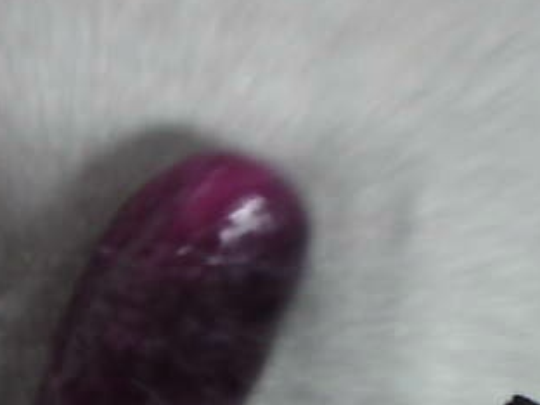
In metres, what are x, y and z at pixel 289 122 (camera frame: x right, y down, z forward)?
(0.004, -0.018, 0.175)

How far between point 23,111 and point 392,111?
8.0 centimetres

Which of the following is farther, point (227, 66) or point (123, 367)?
point (227, 66)

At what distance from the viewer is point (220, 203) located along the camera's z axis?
0.146 m

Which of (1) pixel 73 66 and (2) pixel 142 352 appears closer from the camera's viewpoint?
(2) pixel 142 352

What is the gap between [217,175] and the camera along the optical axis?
0.486ft

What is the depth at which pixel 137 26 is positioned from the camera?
0.556 ft

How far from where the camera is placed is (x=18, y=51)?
0.550 ft

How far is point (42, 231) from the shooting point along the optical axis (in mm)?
172

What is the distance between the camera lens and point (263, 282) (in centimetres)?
14.7

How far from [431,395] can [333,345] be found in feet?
0.088

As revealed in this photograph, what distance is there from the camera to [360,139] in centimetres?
17.7

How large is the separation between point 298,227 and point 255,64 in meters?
0.040

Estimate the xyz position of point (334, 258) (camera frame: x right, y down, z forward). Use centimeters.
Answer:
(1.5, 1.3, 17.9)

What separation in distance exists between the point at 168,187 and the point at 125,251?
0.048ft

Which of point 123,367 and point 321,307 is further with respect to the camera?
point 321,307

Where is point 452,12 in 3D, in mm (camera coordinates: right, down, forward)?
(39, -41, 176)

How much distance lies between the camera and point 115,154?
17.2cm

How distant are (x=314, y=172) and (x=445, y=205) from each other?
31 mm

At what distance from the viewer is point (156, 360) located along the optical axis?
14.1 cm
